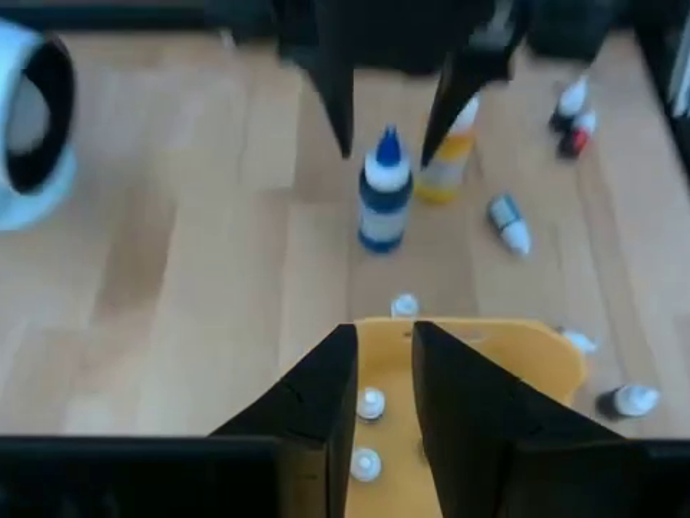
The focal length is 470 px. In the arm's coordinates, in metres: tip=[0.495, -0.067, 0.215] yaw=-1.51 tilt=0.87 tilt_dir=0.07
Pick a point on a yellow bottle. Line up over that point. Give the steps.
Yellow bottle: at (439, 179)
Going straight down, the gripper lands at: (369, 454)
Gap right in the picture ~ 0.057 m
Gap up in the picture ~ 0.192 m
Picture right, in the arm's axes = (cos(yaw), sin(yaw)) = (cos(-1.51), sin(-1.51)) = (0.061, -0.998)
Picture up, in the arm's axes = (-sin(yaw), cos(yaw)) = (0.998, 0.061)
Move = gap right * picture right + gap up * picture up = 0.057 * (0.061, -0.998) + 0.192 * (0.998, 0.061) = (0.195, -0.045) m
New position = tip + move = (0.495, -0.067) + (0.195, -0.045) = (0.690, -0.112) m
Distance to move = sqrt(0.195**2 + (-0.045)**2) = 0.200 m
Already lined up (within 0.02 m)? 0.200 >= 0.02, so no
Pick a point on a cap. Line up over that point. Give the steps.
Cap: at (634, 396)
Going straight down, the gripper lands at: (369, 454)
Gap right in the picture ~ 0.157 m
Gap up in the picture ~ 0.030 m
Picture right, in the arm's axes = (cos(yaw), sin(yaw)) = (cos(-1.51), sin(-1.51)) = (0.061, -0.998)
Picture up, in the arm's axes = (-sin(yaw), cos(yaw)) = (0.998, 0.061)
Move = gap right * picture right + gap up * picture up = 0.157 * (0.061, -0.998) + 0.030 * (0.998, 0.061) = (0.040, -0.155) m
New position = tip + move = (0.495, -0.067) + (0.040, -0.155) = (0.535, -0.222) m
Distance to move = sqrt(0.040**2 + (-0.155)**2) = 0.160 m
Already lined up (within 0.02 m)? 0.160 >= 0.02, so no
